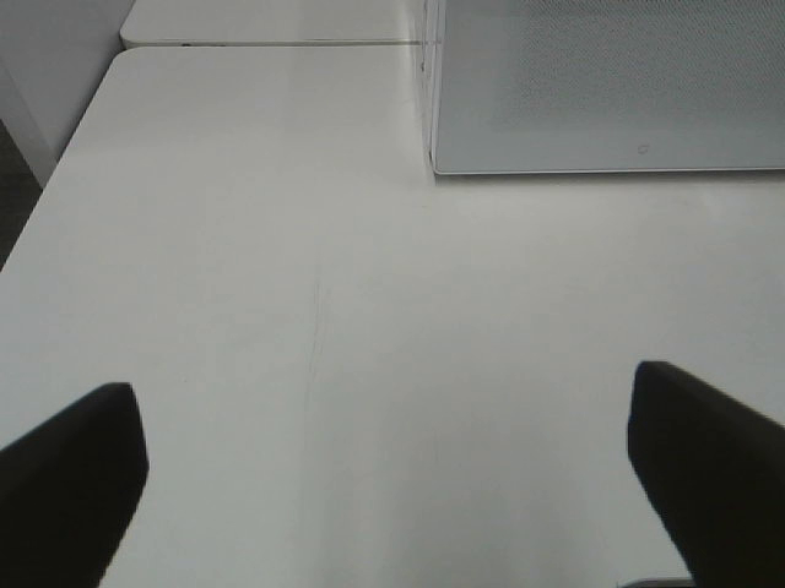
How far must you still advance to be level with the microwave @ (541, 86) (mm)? 388
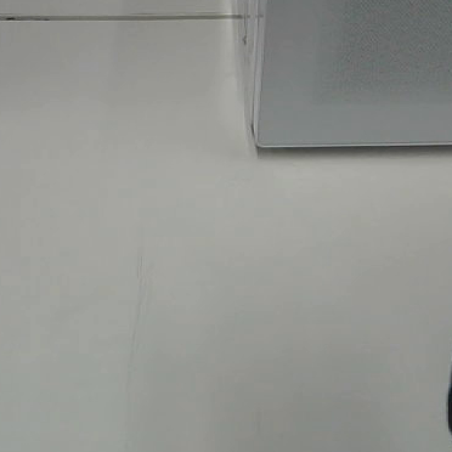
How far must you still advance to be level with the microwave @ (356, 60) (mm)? 387
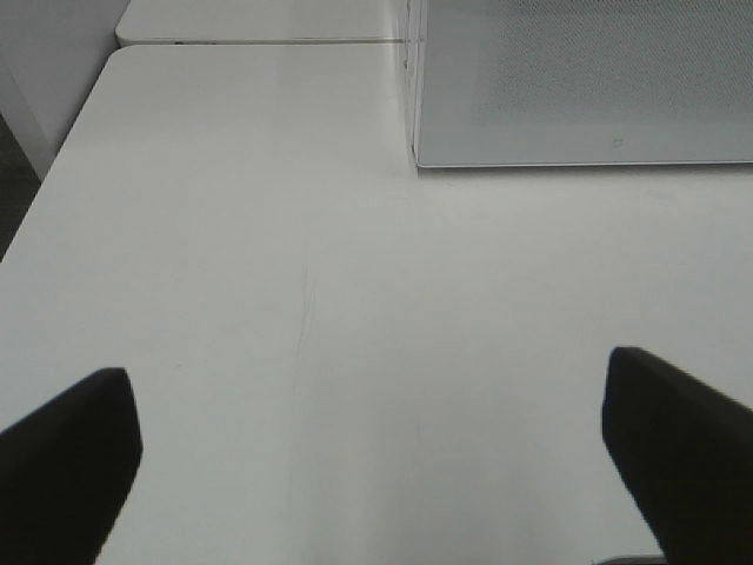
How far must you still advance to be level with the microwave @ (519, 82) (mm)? 378
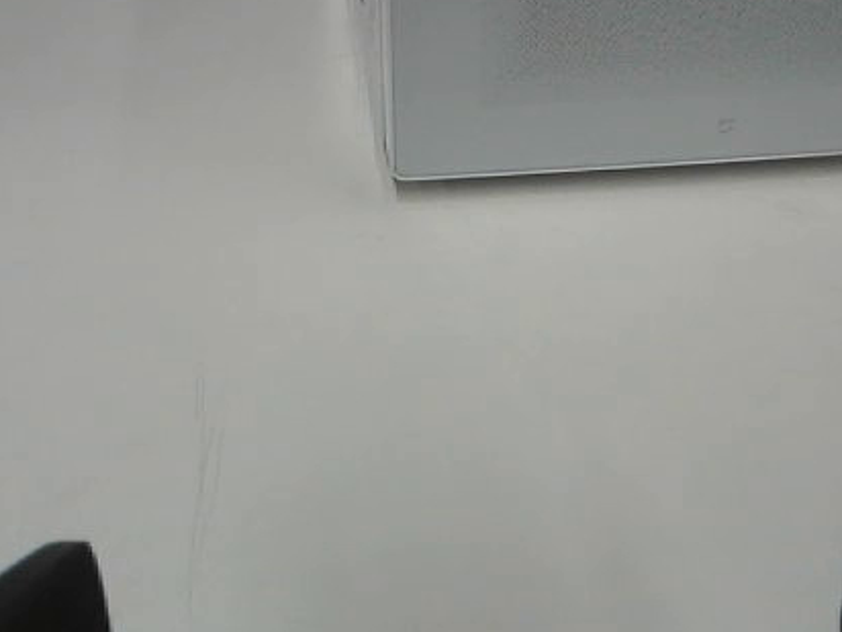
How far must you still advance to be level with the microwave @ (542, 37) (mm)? 385
